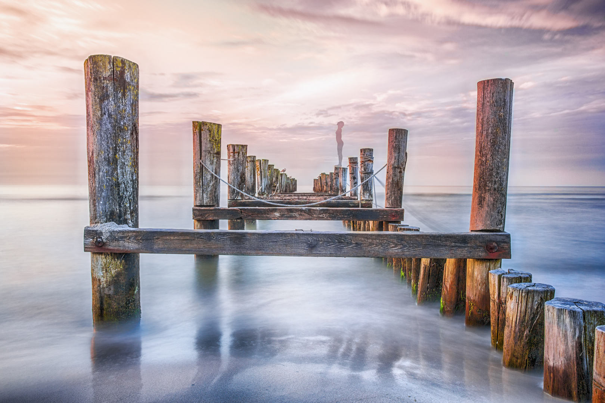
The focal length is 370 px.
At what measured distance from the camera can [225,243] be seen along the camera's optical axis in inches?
125

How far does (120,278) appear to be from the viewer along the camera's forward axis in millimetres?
3207

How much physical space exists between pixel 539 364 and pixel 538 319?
369 millimetres

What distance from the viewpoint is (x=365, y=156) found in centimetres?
730

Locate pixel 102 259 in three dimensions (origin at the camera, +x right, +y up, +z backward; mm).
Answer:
(-1697, -490, -3156)

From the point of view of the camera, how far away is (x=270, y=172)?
47.0 feet

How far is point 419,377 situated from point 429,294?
5.60 feet

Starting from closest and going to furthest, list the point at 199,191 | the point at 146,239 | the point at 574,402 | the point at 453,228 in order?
the point at 574,402
the point at 146,239
the point at 199,191
the point at 453,228

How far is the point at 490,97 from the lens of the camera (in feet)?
10.5

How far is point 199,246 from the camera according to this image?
3186 mm

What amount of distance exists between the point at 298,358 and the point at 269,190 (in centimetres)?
1088

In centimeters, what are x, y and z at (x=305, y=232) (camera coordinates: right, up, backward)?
(3, -26, -317)

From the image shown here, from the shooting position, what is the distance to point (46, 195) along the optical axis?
40688 millimetres

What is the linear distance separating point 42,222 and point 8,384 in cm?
1492

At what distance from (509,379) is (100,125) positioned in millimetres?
3674

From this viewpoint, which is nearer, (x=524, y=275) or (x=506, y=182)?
(x=524, y=275)

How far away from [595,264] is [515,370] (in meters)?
7.51

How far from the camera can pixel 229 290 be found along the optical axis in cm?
533

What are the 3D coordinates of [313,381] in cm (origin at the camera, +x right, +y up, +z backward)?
(8, -124, -255)

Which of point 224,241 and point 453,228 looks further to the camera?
point 453,228

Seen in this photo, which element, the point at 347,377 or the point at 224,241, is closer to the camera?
the point at 347,377

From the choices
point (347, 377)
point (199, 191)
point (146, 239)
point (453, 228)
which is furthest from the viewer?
point (453, 228)

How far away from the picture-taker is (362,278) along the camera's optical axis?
593cm
